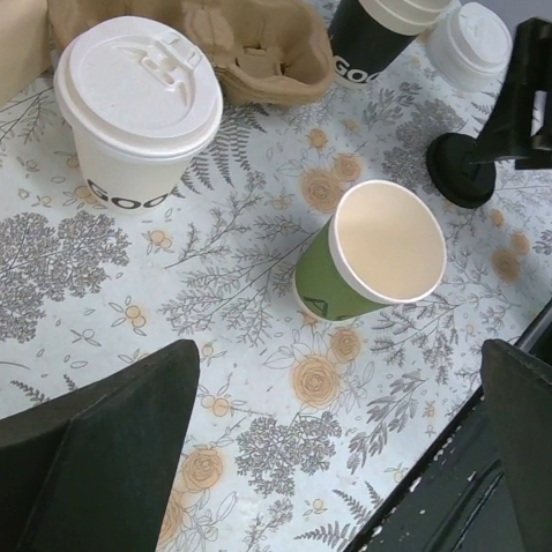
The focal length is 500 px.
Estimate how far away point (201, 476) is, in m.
0.337
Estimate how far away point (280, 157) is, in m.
0.448
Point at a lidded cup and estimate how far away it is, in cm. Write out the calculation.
Location: (125, 172)
Endpoints: (73, 133), (217, 82)
Size in the image = √((217 - 73)² + (133 - 82)²) = 153 px
Real size ≈ 8.5 cm
Distance = focal length × real size / size in the image = 500 × 8.5 / 153 = 27.8 cm
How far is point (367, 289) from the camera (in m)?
0.313
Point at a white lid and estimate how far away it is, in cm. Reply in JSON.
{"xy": [136, 76], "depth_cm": 27.8}
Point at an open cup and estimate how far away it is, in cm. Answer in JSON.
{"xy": [371, 253], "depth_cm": 37.8}
